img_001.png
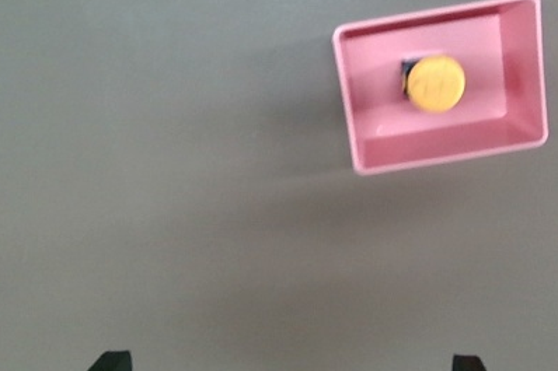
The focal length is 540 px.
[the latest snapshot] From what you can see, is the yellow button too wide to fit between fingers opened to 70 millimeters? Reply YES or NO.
NO.
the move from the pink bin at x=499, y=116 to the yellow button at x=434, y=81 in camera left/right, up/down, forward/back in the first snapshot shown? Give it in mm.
Left: 73 millimeters; up: 15 millimeters; back: 88 millimeters.
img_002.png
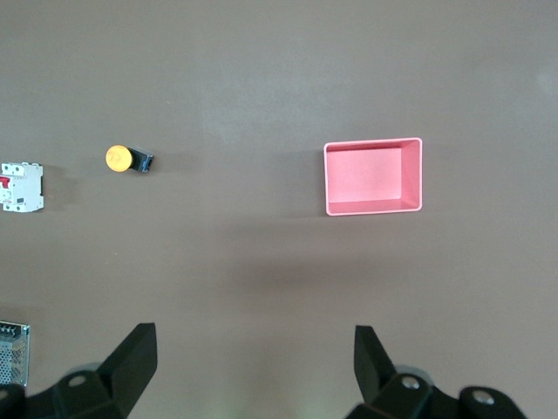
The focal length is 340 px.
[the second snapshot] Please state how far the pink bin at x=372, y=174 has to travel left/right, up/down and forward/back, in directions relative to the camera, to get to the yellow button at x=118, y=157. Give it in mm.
Left: 394 millimeters; up: 20 millimeters; back: 72 millimeters.
